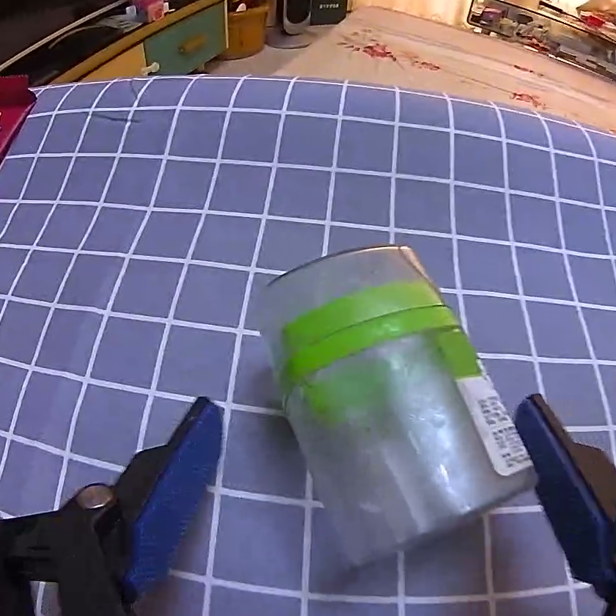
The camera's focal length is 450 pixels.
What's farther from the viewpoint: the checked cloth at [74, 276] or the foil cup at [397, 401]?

Between the checked cloth at [74, 276] and the foil cup at [397, 401], the greater distance from the camera belongs to the checked cloth.

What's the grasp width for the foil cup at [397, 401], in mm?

A gripper closing on the foil cup at [397, 401] needs an opening of about 44 mm.

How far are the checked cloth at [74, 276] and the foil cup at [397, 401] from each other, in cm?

The straight-line distance between the checked cloth at [74, 276] and the foil cup at [397, 401] is 13.8 cm.

